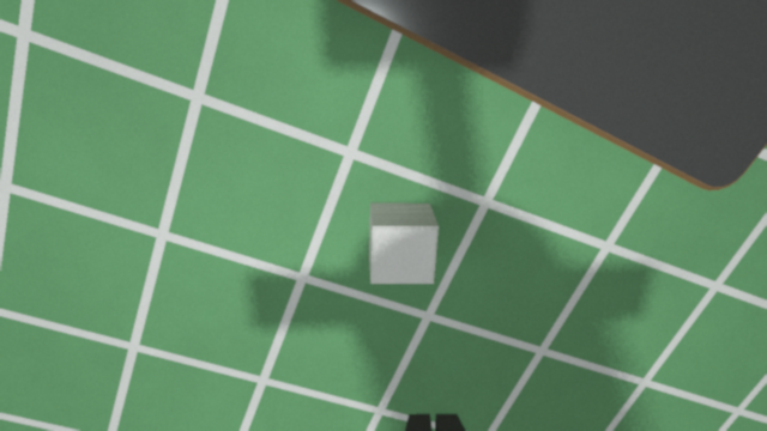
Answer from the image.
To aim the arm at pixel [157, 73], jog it eight centimetres left and five centimetres up.
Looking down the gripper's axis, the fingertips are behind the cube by seven centimetres.
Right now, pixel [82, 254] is fourteen centimetres from the gripper tips.
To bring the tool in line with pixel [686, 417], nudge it right.
